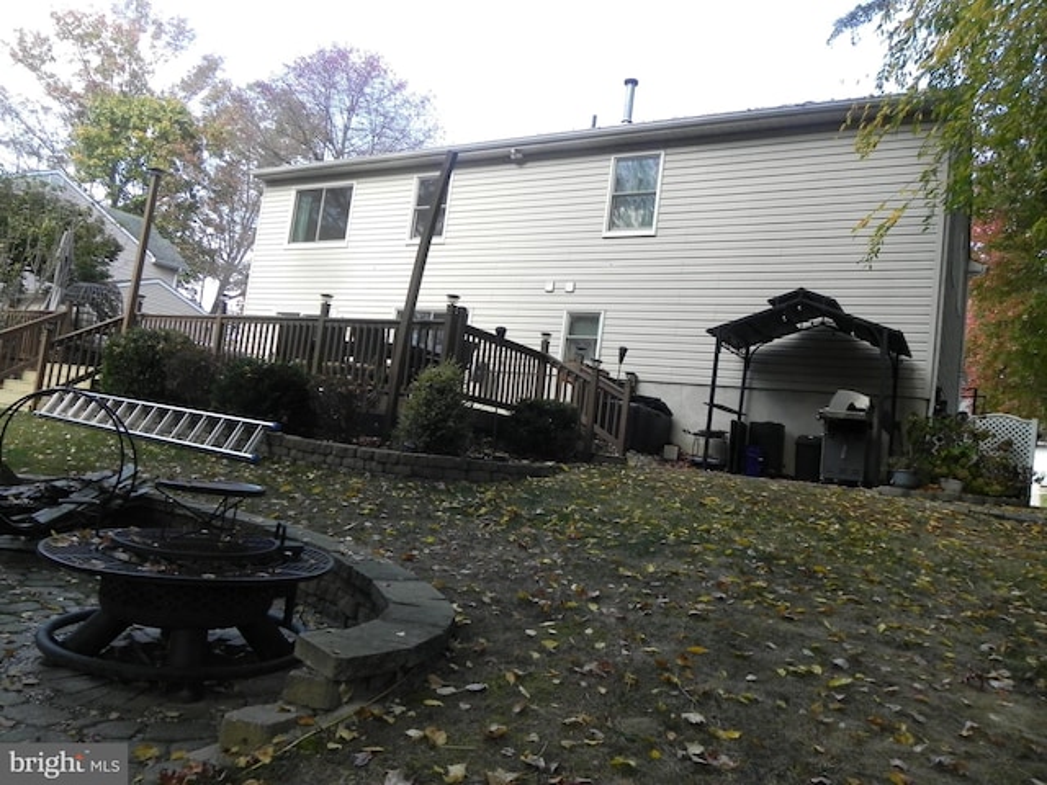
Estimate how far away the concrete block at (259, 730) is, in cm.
232.4
